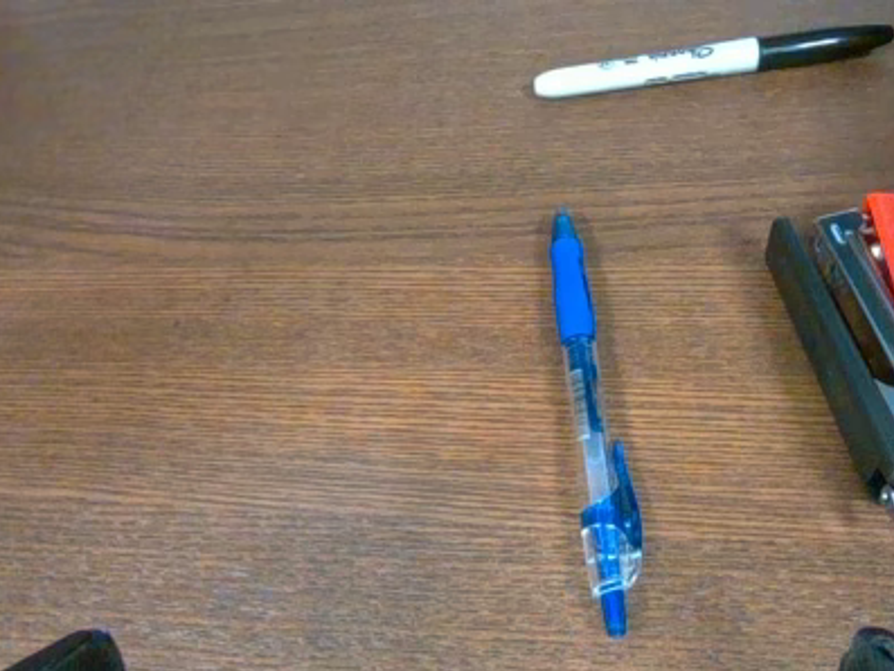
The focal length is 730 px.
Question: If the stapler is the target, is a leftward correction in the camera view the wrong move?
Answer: yes

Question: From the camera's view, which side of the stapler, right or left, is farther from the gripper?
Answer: right

